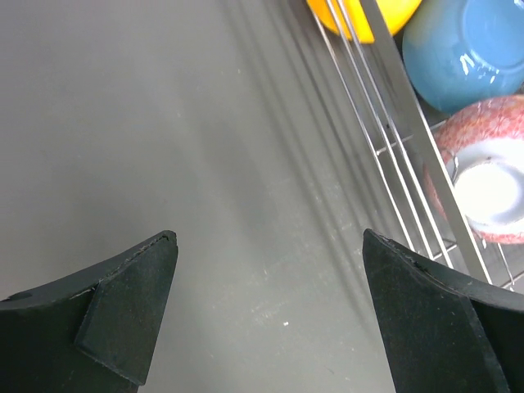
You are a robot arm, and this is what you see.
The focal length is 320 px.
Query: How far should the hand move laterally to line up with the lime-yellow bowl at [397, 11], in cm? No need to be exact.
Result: It's 10 cm to the right.
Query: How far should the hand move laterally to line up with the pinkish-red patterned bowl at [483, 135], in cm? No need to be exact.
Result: It's 15 cm to the right.
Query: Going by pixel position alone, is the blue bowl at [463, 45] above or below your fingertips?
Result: The blue bowl at [463, 45] appears above the fingertips in the picture.
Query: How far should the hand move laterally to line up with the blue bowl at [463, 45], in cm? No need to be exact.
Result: It's 15 cm to the right.
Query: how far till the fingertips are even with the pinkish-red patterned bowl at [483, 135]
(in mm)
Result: I'd say 91 mm.
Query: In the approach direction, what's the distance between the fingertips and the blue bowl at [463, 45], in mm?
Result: 167 mm in the pointing direction.
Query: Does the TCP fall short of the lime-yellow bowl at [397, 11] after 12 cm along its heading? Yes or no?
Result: Yes.
